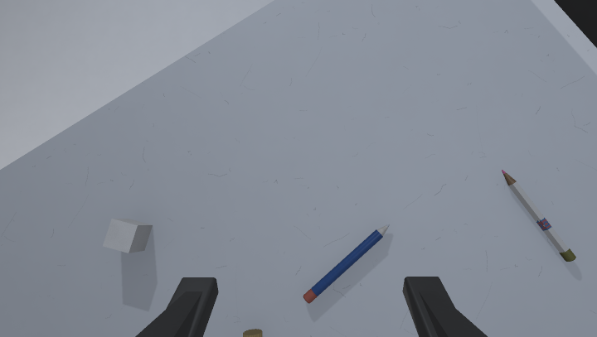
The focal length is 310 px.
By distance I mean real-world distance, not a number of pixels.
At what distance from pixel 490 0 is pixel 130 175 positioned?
0.463 m

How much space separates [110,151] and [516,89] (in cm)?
46.5

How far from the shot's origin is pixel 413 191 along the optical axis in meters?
0.332

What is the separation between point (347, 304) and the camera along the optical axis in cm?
31.9

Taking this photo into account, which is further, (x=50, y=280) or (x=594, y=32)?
(x=594, y=32)

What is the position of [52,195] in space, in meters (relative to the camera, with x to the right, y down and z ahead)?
(-0.277, 0.031, 0.365)

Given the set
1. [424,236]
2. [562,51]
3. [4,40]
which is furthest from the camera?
[4,40]

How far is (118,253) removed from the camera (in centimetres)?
34.7

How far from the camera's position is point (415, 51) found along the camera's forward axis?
14.12 inches

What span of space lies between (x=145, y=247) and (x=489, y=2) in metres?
0.481

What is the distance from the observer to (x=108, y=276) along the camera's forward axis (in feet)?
1.129

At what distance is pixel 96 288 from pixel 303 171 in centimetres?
25.5

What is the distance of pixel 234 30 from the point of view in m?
0.381

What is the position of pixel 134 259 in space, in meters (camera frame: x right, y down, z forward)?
(-0.177, 0.099, 0.345)

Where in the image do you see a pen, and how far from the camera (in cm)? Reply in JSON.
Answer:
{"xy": [345, 264], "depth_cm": 31.6}

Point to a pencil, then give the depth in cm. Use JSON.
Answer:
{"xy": [540, 219], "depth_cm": 30.8}

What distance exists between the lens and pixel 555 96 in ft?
1.106

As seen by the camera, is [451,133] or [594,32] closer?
[451,133]

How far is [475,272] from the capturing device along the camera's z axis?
0.314 metres
